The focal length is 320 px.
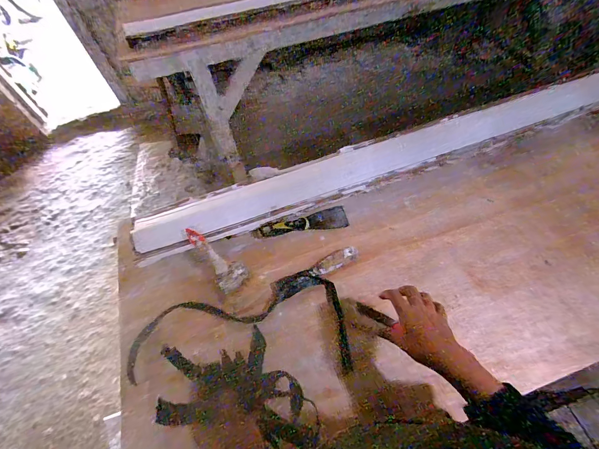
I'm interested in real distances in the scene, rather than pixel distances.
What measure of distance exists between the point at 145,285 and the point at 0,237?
6.046 ft

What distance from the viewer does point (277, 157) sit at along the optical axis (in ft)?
5.144

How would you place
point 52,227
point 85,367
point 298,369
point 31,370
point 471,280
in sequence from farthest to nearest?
point 52,227 > point 31,370 > point 85,367 > point 471,280 > point 298,369

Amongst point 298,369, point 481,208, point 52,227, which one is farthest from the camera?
point 52,227

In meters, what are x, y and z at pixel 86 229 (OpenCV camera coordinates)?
(-1.223, 0.032, 1.824)

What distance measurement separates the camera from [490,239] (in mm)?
667

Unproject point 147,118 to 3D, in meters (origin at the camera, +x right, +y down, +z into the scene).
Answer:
(-0.968, -0.678, 2.026)

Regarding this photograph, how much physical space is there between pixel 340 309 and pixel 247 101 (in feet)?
3.858

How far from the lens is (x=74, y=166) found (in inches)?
83.67

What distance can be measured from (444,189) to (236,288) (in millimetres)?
513

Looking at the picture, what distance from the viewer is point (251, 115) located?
148.2 centimetres

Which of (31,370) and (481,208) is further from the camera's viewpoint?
(31,370)

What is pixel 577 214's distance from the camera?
2.178ft

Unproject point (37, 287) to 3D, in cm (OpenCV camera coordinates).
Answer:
(-136.1, 32.9, 164.9)

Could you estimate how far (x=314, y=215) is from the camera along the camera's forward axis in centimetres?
70.9

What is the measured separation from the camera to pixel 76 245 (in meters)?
1.783

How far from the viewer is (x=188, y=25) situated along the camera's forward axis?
4.400 feet

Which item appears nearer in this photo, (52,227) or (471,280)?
(471,280)

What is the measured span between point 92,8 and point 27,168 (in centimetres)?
116.5

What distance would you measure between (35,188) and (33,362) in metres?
1.121

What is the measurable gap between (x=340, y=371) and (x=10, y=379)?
66.74 inches

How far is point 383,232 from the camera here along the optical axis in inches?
27.42

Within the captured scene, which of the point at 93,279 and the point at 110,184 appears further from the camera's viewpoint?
the point at 110,184
